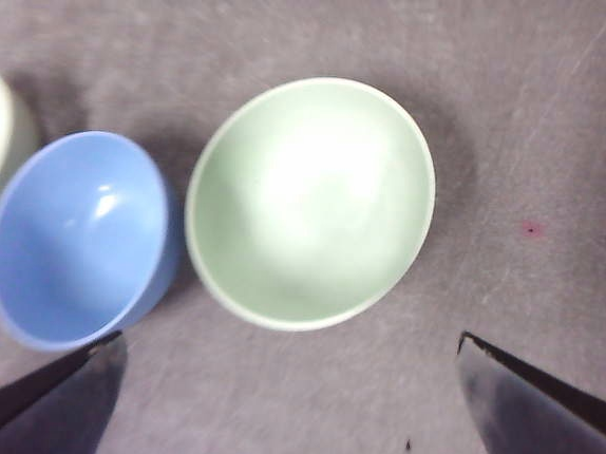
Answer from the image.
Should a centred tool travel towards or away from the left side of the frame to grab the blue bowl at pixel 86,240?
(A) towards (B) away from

(A) towards

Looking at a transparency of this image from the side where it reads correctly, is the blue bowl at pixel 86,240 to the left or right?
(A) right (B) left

(B) left

